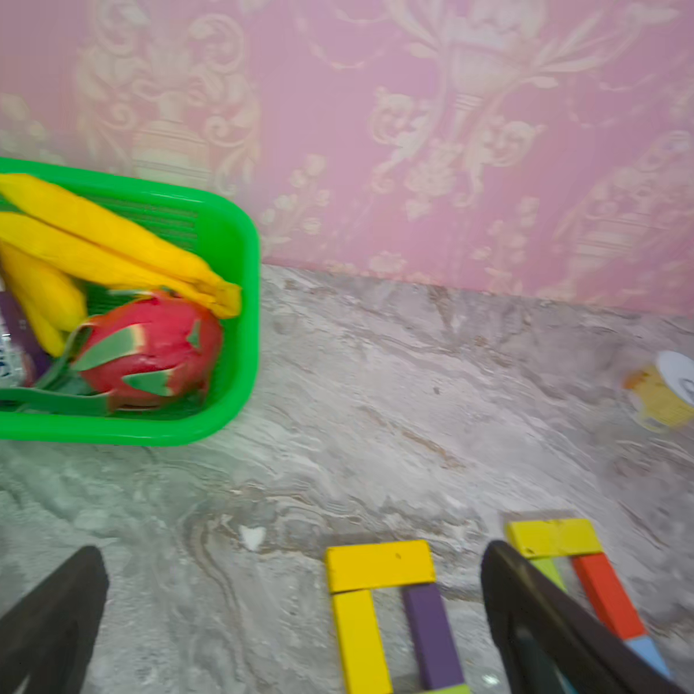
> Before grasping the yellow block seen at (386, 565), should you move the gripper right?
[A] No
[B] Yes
B
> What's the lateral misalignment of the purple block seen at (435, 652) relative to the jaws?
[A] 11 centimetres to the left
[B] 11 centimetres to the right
B
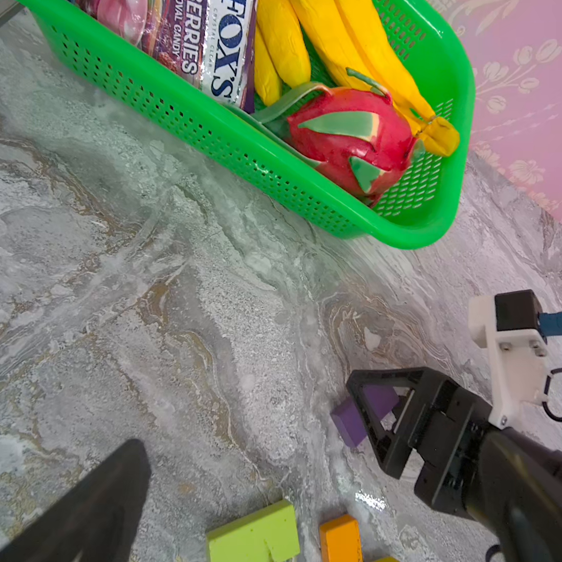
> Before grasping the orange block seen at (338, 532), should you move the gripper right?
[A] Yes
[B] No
A
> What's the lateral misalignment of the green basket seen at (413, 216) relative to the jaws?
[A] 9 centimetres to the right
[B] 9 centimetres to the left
A
